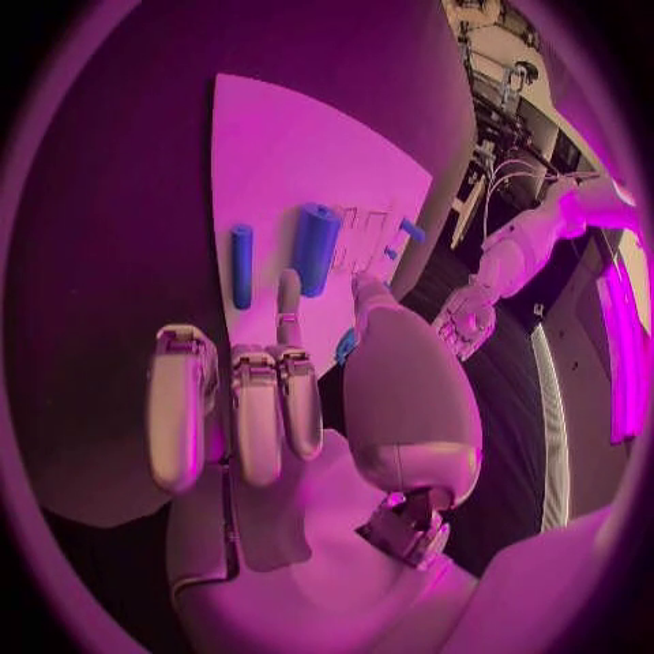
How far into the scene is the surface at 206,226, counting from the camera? I'd say 0.094 m.
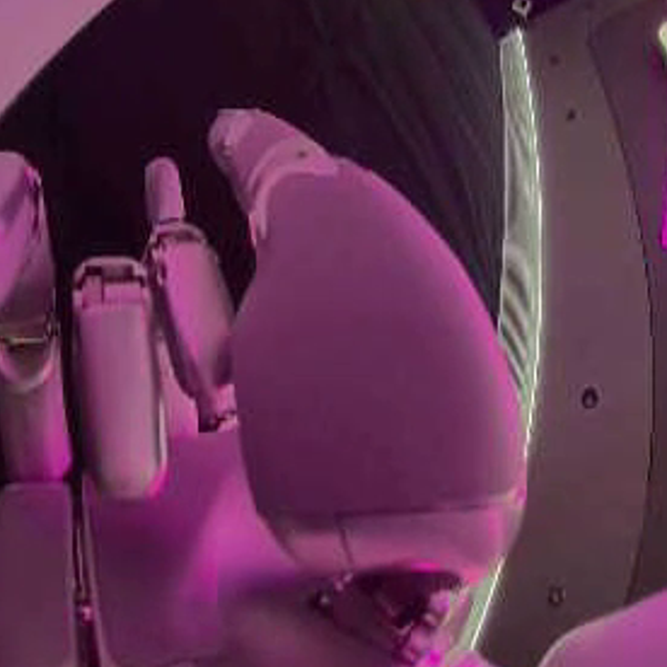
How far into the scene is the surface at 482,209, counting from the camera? I'd say 1.752 m.
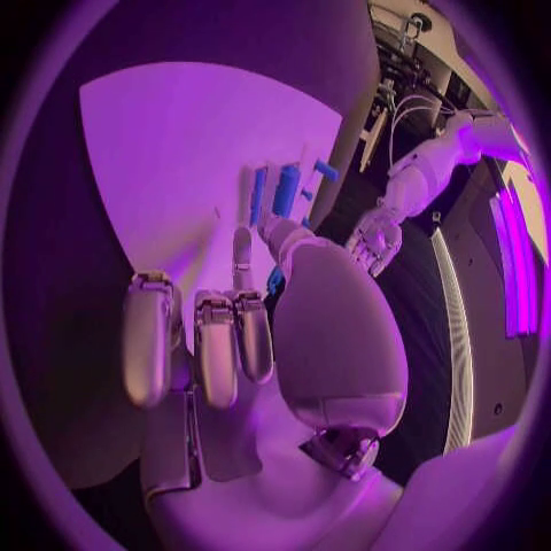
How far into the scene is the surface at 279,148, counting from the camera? I'd say 0.157 m.
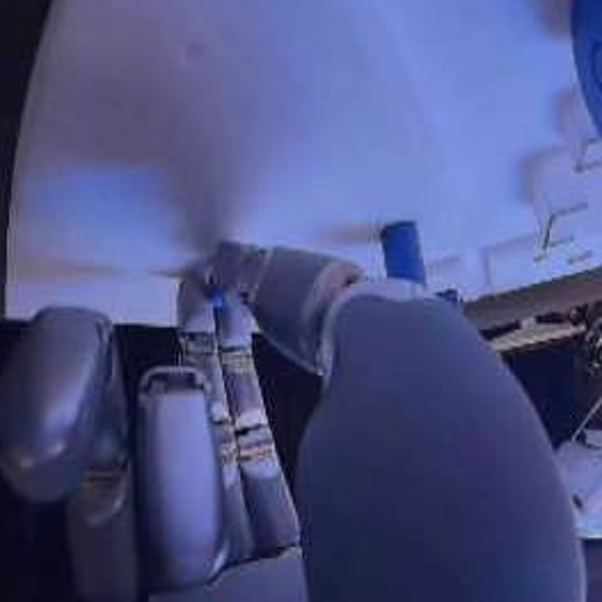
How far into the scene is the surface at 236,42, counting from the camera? I'd say 0.055 m.
